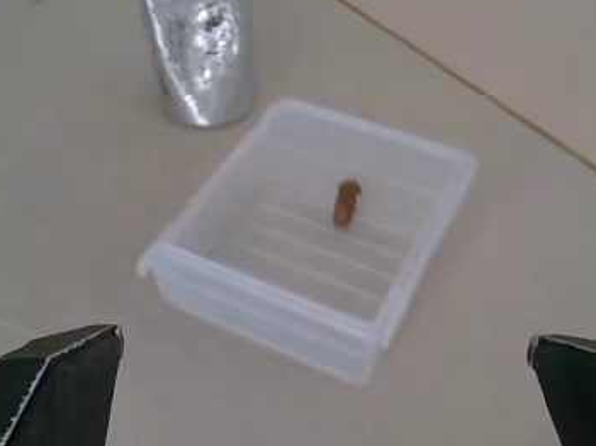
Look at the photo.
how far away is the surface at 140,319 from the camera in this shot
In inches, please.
Approx. 11.0 inches
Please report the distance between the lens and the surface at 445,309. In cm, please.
Approx. 28.4 centimeters
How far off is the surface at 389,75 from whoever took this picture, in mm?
Approx. 396 millimeters
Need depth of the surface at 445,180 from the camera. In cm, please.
Approx. 29.6 centimeters
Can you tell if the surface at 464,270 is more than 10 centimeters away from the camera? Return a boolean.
True
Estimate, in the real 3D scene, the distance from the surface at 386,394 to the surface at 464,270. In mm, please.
Approx. 72 millimeters
